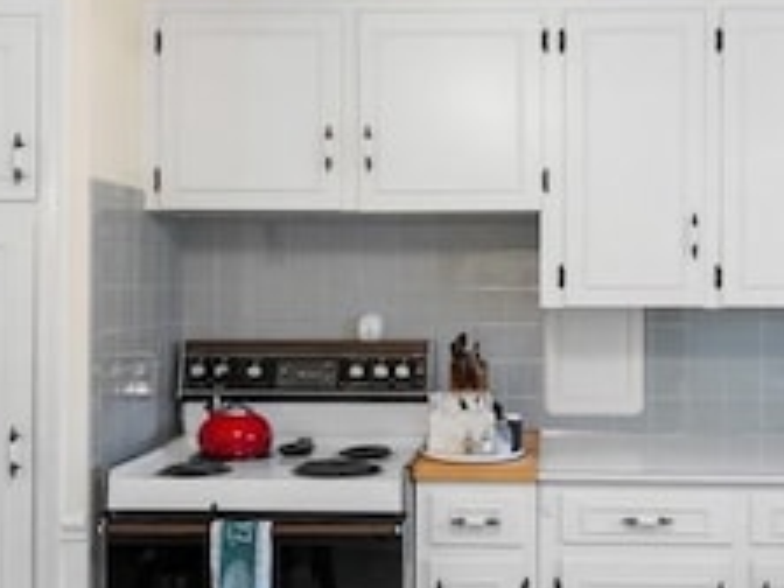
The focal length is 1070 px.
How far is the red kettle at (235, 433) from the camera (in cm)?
291.4
